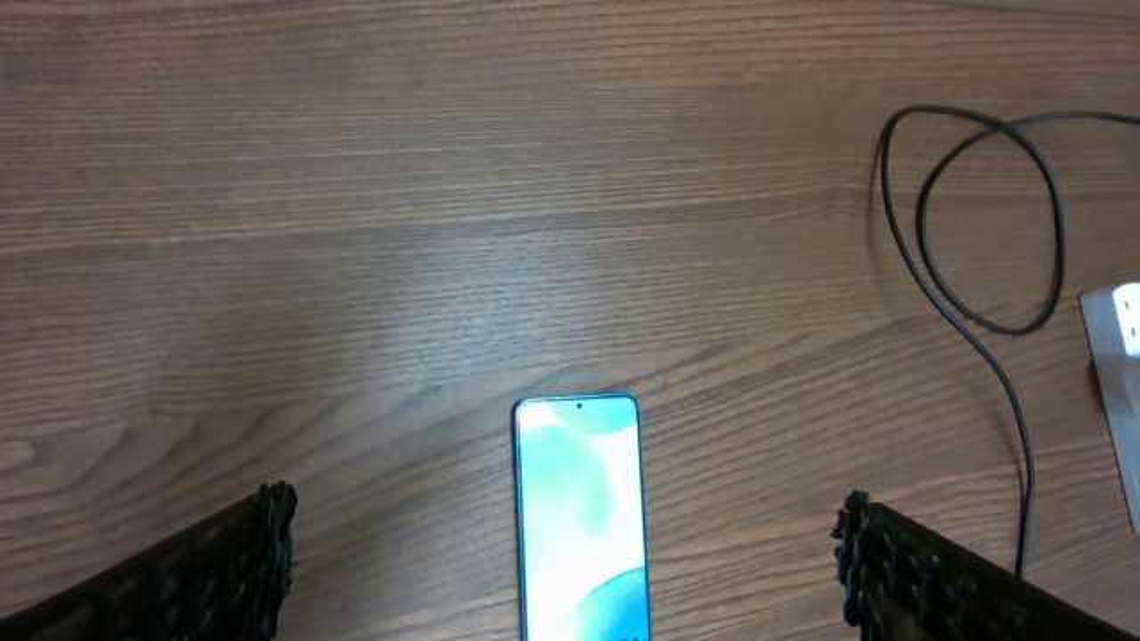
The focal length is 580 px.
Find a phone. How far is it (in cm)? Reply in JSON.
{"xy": [583, 570], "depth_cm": 32.8}
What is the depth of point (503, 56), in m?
0.357
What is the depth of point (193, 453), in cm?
28.5
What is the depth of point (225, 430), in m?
0.290
